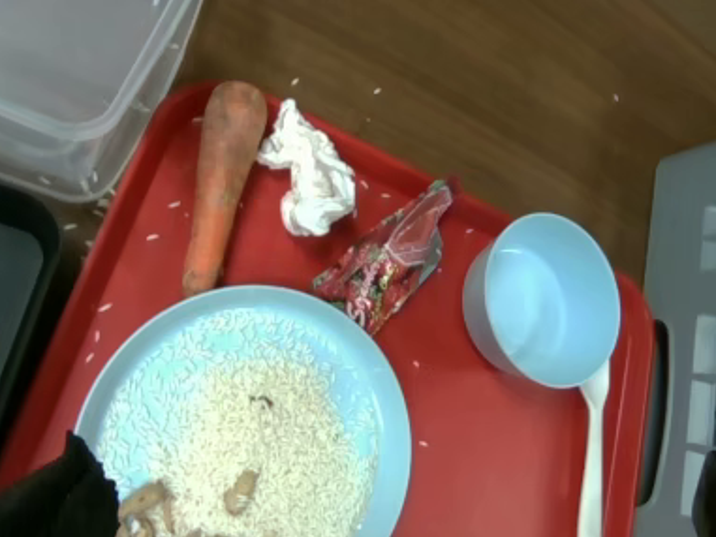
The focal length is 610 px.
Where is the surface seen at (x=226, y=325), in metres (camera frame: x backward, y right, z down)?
(-0.355, -0.074, 0.033)

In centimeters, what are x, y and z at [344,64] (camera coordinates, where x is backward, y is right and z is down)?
(-43.2, -0.9, -14.4)

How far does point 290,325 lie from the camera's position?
369 mm

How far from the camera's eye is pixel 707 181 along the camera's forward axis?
1.599 feet

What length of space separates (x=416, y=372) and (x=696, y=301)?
0.773ft

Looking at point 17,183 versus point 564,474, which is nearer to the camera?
point 17,183

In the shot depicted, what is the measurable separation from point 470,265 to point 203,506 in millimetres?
233

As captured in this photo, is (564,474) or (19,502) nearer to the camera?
(19,502)

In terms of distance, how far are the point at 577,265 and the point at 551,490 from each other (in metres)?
0.16

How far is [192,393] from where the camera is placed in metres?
0.34

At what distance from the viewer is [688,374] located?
0.44 meters

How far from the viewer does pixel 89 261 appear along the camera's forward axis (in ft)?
1.07

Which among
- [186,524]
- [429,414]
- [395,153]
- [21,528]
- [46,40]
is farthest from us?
[395,153]

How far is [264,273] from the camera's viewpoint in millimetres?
376

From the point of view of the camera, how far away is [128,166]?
0.35 metres

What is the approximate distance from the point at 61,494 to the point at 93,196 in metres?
0.29

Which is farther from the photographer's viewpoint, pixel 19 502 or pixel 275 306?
pixel 275 306

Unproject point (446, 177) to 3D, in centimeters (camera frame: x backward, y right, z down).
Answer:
(-44.7, 6.6, -6.7)

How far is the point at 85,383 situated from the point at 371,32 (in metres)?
0.30

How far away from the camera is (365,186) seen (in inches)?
16.31

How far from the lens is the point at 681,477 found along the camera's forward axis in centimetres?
41.4

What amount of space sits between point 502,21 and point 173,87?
0.915 feet

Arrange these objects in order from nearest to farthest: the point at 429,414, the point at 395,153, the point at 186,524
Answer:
the point at 186,524, the point at 429,414, the point at 395,153
